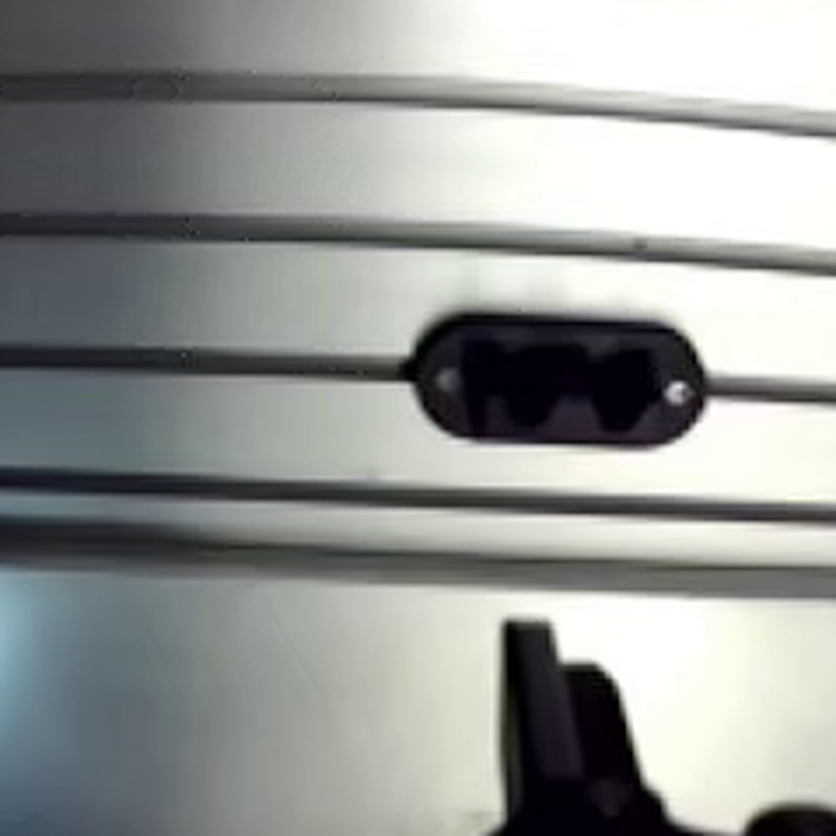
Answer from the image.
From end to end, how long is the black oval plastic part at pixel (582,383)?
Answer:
10.5 centimetres
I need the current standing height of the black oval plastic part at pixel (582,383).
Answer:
3.1 centimetres
